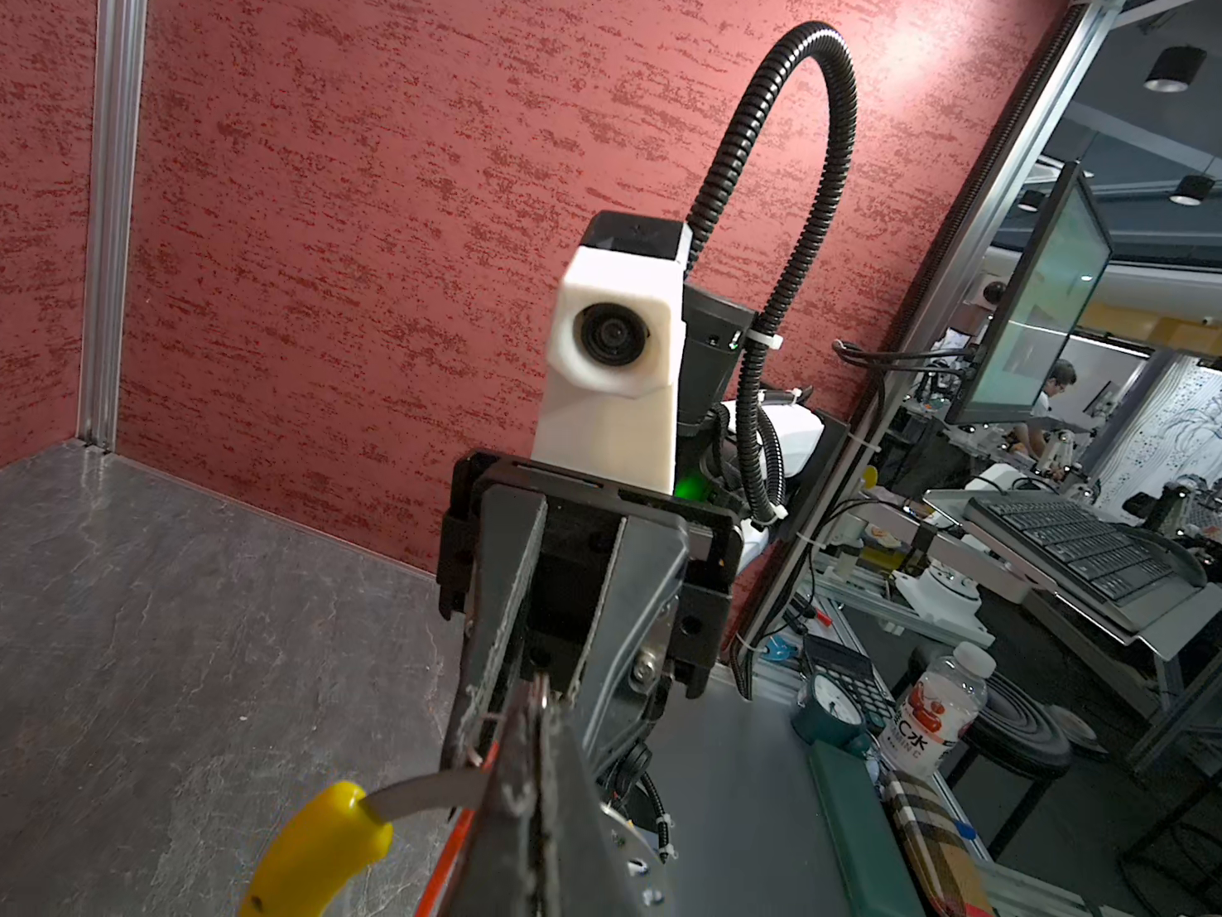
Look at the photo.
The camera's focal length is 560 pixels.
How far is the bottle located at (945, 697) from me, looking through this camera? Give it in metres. Roughly 0.696 m.
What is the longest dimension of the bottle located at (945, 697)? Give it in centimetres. It measures roughly 18.1 cm.
